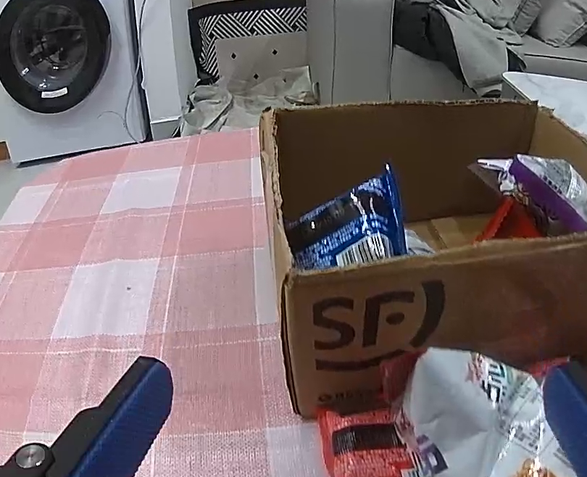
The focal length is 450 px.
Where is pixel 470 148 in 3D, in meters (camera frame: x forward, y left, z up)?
(0.398, -0.167, 0.087)

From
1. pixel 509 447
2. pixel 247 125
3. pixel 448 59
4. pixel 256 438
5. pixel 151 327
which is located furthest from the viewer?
pixel 247 125

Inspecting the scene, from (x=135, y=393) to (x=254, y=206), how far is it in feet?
1.346

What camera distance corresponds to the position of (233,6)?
2.412 meters

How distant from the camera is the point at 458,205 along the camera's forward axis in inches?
16.99

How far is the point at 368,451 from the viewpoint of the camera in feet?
0.738

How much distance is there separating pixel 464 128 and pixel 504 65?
151.1 cm

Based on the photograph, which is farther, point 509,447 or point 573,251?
point 573,251

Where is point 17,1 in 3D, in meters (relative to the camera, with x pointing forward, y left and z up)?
(1.624, 1.379, 1.109)

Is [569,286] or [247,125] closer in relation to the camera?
[569,286]

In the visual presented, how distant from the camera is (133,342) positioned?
1.148 feet

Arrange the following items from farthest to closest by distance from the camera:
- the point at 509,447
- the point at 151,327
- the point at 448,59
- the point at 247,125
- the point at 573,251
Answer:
the point at 247,125, the point at 448,59, the point at 151,327, the point at 573,251, the point at 509,447

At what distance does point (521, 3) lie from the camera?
1753mm

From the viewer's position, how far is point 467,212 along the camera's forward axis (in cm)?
43.7

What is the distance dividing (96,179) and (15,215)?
131 mm

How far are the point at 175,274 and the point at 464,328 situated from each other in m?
0.278

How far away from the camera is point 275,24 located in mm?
2492

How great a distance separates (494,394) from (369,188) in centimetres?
13.4

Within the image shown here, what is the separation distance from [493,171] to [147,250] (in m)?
0.341

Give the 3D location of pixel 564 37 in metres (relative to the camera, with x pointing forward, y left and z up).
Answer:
(1.792, -1.337, 1.037)

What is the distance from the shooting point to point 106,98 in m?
2.014

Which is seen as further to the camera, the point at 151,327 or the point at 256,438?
the point at 151,327

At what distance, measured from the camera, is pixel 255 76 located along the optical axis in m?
2.662
